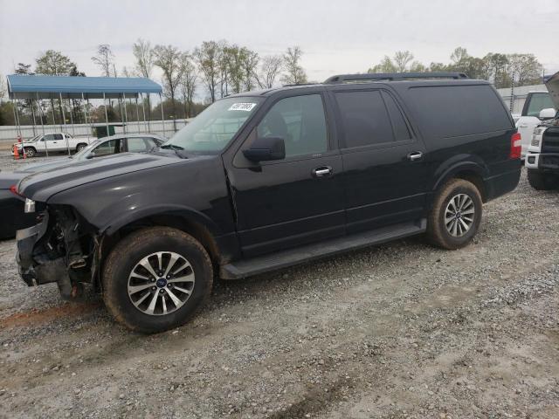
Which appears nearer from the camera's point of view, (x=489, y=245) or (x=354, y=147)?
(x=354, y=147)

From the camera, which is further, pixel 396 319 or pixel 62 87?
pixel 62 87

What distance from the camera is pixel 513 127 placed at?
18.8 feet

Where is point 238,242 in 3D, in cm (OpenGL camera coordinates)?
(-37, -30, -397)

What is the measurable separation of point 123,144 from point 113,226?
8.45 m

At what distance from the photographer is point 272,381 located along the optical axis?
2.97m

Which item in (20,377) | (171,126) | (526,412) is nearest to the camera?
(526,412)

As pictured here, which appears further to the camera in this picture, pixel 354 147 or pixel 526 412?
pixel 354 147

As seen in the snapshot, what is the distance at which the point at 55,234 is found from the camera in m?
3.96

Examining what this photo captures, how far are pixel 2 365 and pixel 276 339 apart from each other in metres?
2.08

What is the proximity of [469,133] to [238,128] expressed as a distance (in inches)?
118

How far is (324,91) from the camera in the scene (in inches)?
178

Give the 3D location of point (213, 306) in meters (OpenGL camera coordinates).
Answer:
(-0.62, -0.92, -4.15)

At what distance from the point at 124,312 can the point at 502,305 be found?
10.7 ft

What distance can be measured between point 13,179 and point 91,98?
2668 cm

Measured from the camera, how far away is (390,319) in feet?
12.4

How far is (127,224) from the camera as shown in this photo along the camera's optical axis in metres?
3.54

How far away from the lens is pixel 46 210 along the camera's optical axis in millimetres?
3859

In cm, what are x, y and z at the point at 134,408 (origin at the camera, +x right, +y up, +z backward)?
(-91, -125, -276)

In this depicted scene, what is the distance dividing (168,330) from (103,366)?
0.60m

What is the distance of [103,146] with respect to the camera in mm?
10656

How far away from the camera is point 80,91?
89.6 feet

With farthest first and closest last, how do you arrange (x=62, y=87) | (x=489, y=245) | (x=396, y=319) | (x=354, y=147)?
(x=62, y=87) → (x=489, y=245) → (x=354, y=147) → (x=396, y=319)
